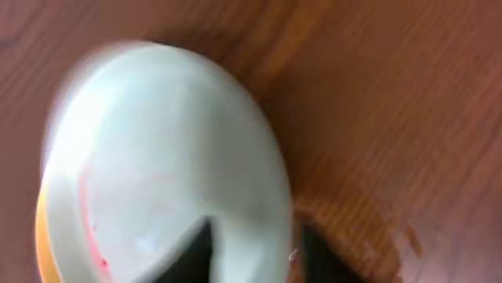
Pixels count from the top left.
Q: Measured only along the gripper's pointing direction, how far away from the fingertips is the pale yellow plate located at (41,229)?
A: 7 cm
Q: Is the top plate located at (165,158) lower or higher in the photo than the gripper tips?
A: Higher
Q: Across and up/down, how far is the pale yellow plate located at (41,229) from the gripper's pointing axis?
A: Left 15 cm, down 6 cm
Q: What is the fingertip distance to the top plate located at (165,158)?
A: 10 cm
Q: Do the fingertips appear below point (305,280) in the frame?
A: No
